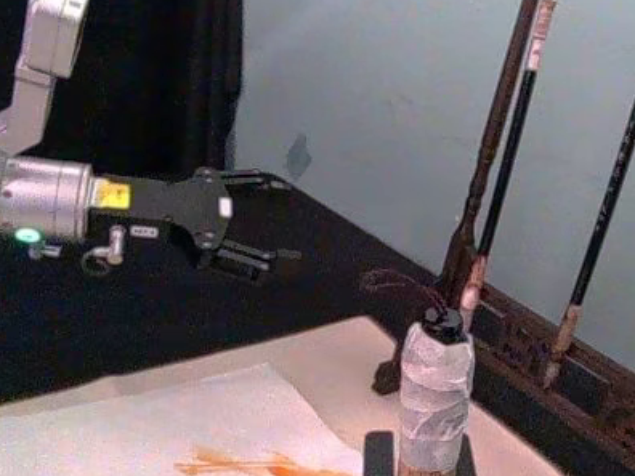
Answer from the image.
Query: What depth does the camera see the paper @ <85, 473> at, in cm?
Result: about 40.3 cm
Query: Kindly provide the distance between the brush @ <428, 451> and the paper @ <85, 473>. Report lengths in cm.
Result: about 34.3 cm
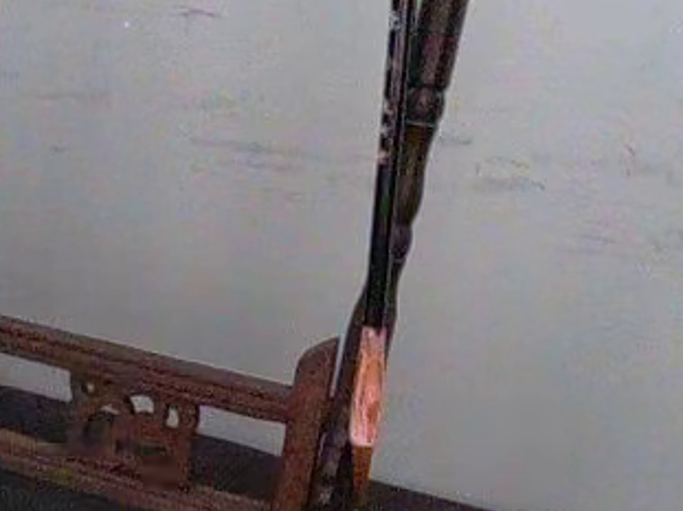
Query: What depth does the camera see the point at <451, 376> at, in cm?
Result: about 44.4 cm
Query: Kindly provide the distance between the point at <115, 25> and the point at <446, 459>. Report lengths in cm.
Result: about 28.0 cm
